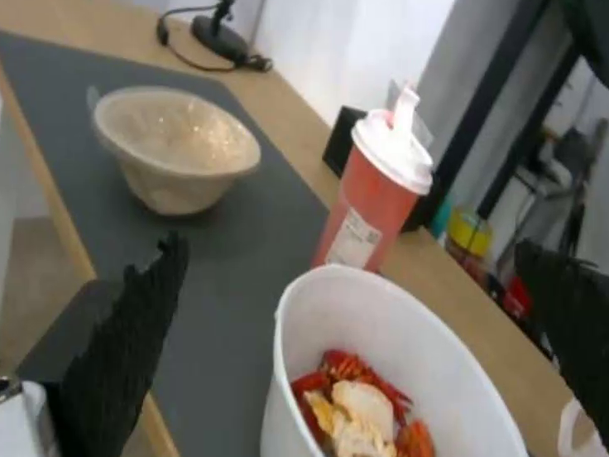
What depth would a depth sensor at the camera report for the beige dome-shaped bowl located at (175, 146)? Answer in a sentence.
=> From the viewpoint of this photo, the beige dome-shaped bowl located at (175, 146) is 542 millimetres away.
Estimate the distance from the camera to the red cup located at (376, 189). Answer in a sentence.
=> The range from the camera to the red cup located at (376, 189) is 377 millimetres.
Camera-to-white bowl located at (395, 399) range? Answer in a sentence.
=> The estimated depth of the white bowl located at (395, 399) from the camera is 395 millimetres.
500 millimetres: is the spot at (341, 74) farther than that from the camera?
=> Yes.
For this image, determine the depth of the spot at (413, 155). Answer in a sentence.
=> From the viewpoint of this photo, the spot at (413, 155) is 391 millimetres away.
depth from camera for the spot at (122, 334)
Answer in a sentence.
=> Looking through the camera, the spot at (122, 334) is about 91 millimetres away.
